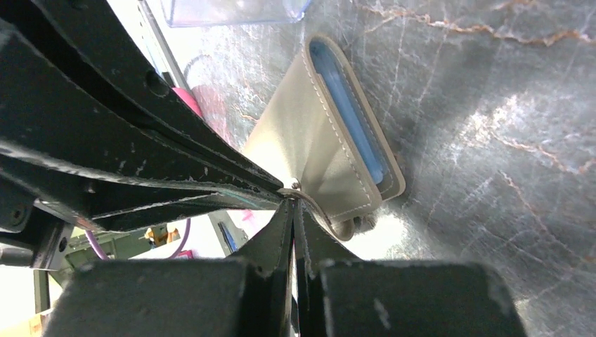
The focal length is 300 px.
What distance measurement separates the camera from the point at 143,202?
0.12m

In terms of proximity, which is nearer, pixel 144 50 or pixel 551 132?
pixel 551 132

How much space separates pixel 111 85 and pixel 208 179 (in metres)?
0.04

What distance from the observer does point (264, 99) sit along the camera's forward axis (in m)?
0.21

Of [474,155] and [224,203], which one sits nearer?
[474,155]

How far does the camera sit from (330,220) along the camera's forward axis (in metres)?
0.13

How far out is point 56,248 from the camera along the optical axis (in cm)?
11.4

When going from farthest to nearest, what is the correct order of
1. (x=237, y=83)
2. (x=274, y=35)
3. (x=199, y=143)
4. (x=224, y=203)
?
1. (x=237, y=83)
2. (x=274, y=35)
3. (x=224, y=203)
4. (x=199, y=143)

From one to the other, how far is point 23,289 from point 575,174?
432.9cm

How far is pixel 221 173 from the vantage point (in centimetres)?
11.6

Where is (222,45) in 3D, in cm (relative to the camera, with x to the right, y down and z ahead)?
(-6.2, -10.4, 25.1)

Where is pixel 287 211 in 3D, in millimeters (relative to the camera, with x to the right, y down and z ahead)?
(-4, 17, 122)

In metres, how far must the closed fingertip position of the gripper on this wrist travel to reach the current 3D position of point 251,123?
0.11

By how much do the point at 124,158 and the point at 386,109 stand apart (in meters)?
0.09

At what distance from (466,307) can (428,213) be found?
3.47 inches

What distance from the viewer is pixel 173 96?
0.10 meters

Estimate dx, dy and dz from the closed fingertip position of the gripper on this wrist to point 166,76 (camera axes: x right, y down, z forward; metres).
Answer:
(-0.194, -0.157, 0.305)

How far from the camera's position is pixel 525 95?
0.254ft

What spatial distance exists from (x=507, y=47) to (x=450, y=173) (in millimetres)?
40

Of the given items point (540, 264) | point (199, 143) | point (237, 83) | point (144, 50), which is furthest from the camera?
point (144, 50)

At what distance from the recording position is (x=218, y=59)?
26.6 cm

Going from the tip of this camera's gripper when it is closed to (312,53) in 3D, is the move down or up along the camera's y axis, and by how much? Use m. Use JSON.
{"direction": "up", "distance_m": 0.064}

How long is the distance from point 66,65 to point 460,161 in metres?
0.11

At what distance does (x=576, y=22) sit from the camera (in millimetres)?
66

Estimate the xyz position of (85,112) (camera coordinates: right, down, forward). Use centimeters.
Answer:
(-5.2, -1.4, 7.4)

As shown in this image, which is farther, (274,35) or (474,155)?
(274,35)

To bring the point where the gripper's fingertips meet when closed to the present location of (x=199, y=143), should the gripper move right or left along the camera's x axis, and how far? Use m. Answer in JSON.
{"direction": "left", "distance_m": 0.034}
